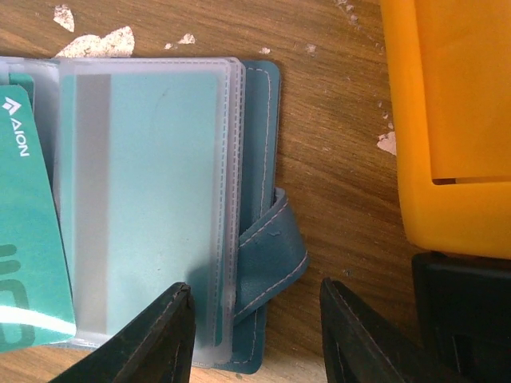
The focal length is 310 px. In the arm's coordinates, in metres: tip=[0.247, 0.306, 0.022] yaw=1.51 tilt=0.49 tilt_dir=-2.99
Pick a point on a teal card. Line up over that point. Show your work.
Teal card: pixel (36, 303)
Going straight down, the gripper lands at: (258, 299)
Offset right in the picture ~ -0.073 m
Offset up in the picture ~ -0.002 m
Picture right, in the arm's axes = (cos(yaw), sin(yaw)) = (cos(1.51), sin(1.51)) = (0.061, 0.998)
Picture up, in the arm's axes = (-sin(yaw), cos(yaw)) = (-0.998, 0.061)
Move = offset right * picture right + offset up * picture up = -0.073 * (0.061, 0.998) + (-0.002) * (-0.998, 0.061) = (-0.002, -0.073) m
New position = tip + move = (0.247, 0.306) + (-0.002, -0.073) = (0.245, 0.233) m
Distance to move = sqrt((-0.002)**2 + (-0.073)**2) = 0.073 m
Lined up already (within 0.02 m)? 0.073 >= 0.02, so no
